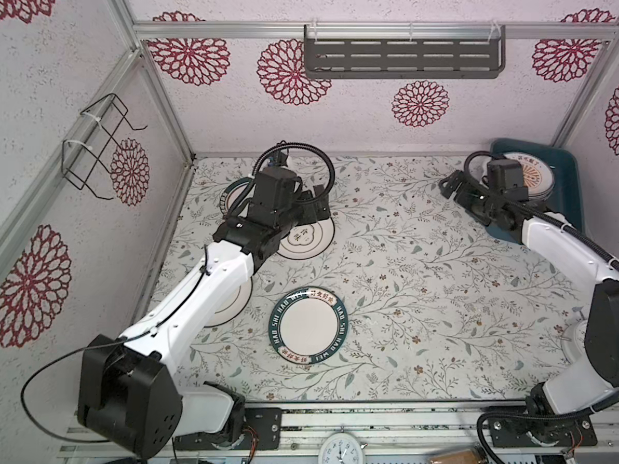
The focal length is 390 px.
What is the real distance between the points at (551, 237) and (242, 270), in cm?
46.2
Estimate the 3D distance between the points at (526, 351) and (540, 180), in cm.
50.6
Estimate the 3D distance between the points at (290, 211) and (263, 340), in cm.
36.1
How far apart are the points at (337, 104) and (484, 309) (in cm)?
69.6
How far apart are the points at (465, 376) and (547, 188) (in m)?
0.59
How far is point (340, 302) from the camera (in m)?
0.91
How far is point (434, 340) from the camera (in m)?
0.87
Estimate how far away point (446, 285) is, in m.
0.96
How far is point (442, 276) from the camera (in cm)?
97.3
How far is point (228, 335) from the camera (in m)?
0.88
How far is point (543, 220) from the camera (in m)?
0.62
